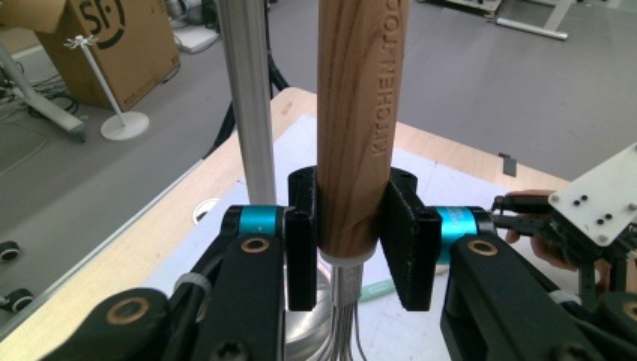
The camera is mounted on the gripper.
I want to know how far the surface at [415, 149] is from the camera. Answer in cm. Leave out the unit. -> 58.0
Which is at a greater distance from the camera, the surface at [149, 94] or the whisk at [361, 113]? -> surface at [149, 94]
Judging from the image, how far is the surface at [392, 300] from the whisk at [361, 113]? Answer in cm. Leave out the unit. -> 34.7
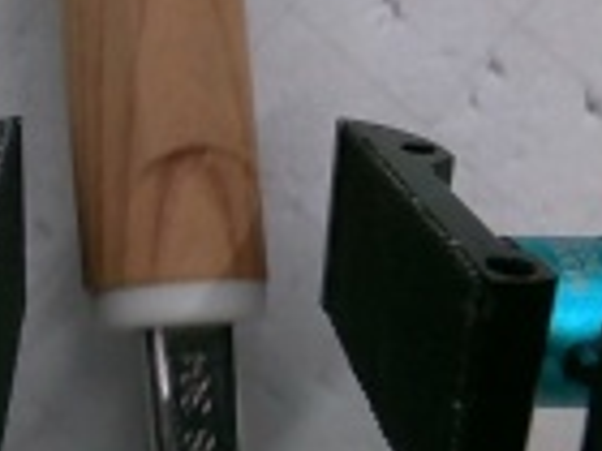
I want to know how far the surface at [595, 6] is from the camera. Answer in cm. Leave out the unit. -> 13.8
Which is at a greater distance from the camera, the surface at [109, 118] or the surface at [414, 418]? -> surface at [109, 118]
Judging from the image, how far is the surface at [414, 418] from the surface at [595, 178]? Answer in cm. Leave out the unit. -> 6.4
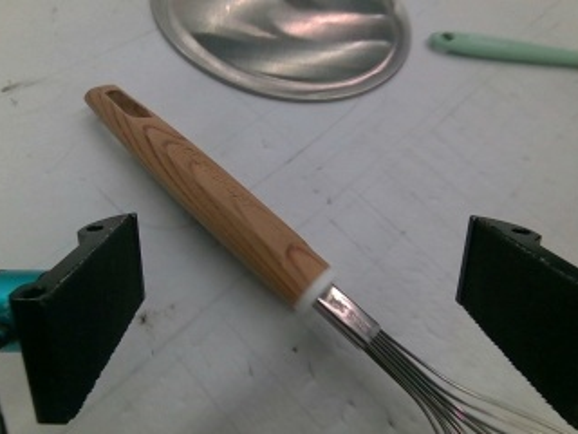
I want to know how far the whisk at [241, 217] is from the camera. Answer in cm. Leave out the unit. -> 13.4
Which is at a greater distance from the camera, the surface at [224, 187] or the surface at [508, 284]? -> surface at [224, 187]
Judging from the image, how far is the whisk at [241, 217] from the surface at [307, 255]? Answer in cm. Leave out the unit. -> 2.6
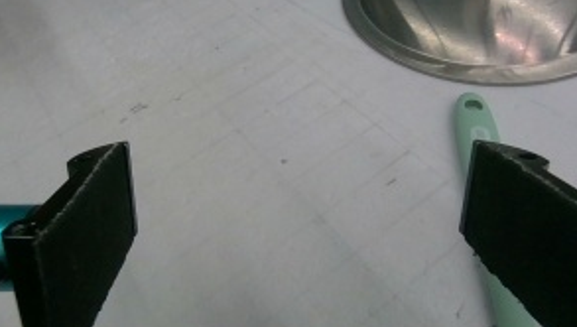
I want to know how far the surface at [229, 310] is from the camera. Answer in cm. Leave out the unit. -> 14.7
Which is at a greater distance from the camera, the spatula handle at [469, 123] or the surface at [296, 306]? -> spatula handle at [469, 123]
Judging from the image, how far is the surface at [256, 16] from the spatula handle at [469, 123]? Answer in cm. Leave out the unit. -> 13.5
